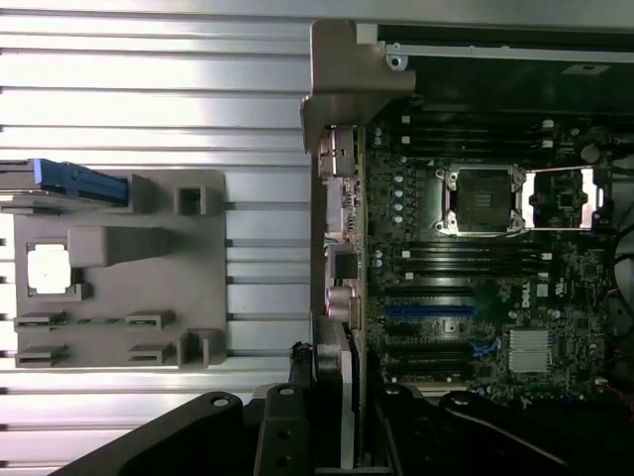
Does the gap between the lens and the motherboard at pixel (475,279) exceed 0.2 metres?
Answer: yes
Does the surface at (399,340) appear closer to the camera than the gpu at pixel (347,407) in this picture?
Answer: no
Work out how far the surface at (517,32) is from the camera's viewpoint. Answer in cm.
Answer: I'd estimate 25.5 centimetres.
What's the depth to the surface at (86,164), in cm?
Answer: It's roughly 41.0 centimetres from the lens.
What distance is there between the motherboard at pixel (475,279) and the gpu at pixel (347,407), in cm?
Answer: Roughly 33.3 centimetres.
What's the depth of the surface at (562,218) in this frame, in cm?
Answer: I'd estimate 41.1 centimetres.
